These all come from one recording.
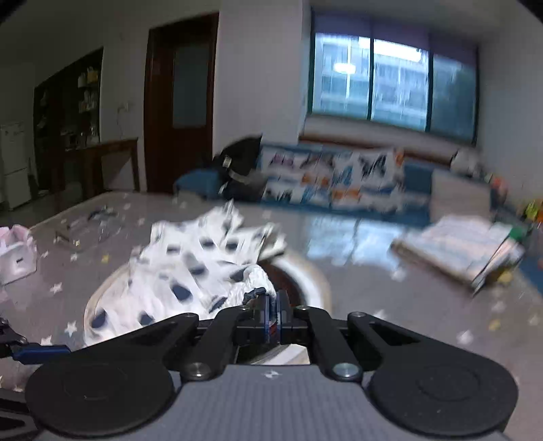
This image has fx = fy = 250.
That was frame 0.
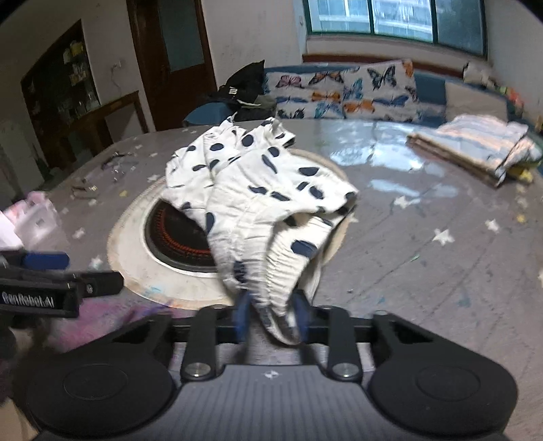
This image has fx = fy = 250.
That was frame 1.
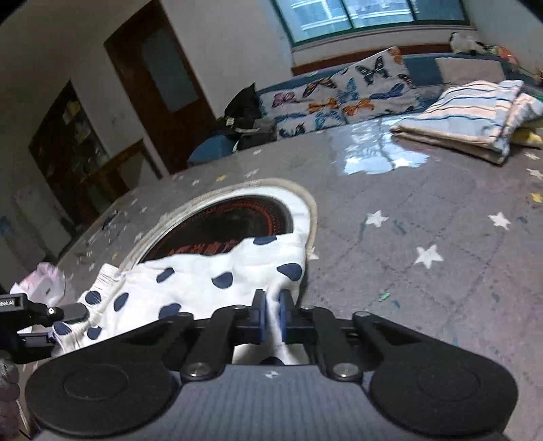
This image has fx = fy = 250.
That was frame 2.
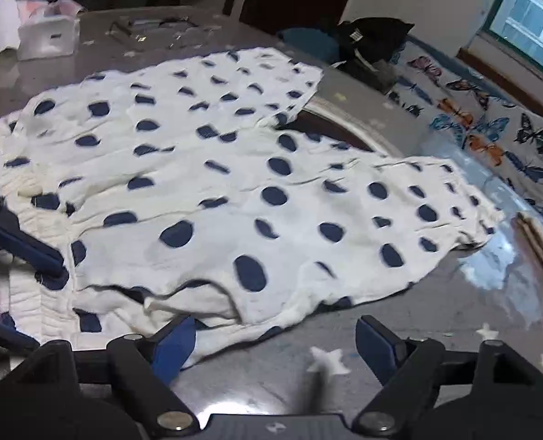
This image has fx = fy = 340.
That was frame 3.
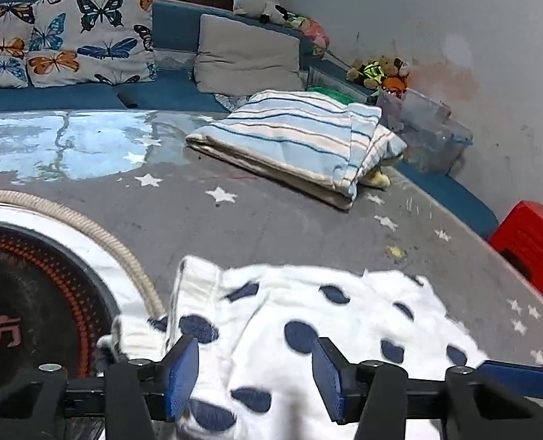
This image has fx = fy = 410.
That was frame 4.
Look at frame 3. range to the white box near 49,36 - 33 cm
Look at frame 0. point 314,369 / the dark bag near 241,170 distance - 170 cm
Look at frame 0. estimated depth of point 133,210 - 59 cm
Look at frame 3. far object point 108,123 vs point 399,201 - point 399,201
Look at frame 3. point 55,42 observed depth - 34 cm
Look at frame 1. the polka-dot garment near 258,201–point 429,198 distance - 22 cm
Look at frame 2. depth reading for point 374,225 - 22 cm
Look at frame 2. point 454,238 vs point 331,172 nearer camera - point 454,238
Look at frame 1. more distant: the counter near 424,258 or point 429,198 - point 429,198
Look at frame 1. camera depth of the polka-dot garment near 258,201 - 19 cm
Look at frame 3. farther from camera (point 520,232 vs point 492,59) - point 492,59
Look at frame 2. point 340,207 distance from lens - 26 cm
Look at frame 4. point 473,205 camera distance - 160 cm
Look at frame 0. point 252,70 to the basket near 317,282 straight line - 213 cm
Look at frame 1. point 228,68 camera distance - 185 cm
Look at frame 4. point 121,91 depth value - 154 cm
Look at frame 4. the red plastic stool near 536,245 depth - 121 cm
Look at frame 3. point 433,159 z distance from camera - 39 cm
